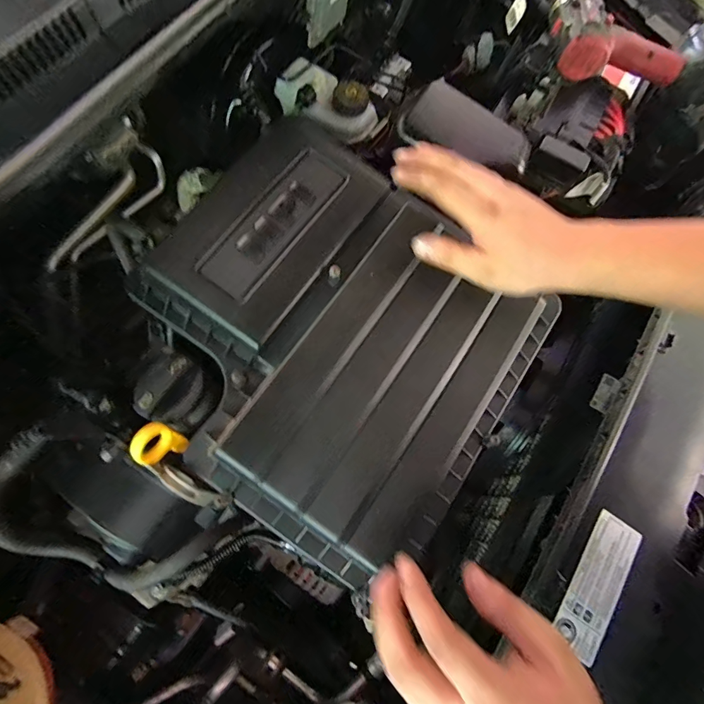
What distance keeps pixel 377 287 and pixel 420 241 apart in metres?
0.057

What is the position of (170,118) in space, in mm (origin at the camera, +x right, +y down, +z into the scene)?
(-267, -343, 582)

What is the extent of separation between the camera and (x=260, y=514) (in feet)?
1.103

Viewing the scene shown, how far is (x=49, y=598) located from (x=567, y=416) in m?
0.675

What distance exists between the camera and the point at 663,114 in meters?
0.528

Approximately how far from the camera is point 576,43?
0.460 meters

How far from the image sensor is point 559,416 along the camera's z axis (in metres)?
0.558

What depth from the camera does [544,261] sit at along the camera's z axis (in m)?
0.315

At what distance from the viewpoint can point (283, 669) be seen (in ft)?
1.800

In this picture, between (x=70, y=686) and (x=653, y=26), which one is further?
(x=653, y=26)

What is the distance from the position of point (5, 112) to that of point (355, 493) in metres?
0.405

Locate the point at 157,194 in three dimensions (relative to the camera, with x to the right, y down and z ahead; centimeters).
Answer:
(-28.6, -23.1, 58.0)

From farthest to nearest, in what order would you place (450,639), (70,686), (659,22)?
(659,22), (70,686), (450,639)

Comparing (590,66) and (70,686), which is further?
(590,66)

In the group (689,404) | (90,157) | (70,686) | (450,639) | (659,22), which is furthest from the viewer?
(659,22)

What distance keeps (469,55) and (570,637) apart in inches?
32.79

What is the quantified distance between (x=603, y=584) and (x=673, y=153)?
1.861ft

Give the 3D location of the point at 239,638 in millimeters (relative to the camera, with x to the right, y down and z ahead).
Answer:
(-160, 409, 565)

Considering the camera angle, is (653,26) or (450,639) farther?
(653,26)

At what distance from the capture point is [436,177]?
0.327m

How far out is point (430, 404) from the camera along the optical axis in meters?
0.375

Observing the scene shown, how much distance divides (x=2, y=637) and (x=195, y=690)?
0.260 meters

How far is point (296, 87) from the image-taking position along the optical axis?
576 millimetres
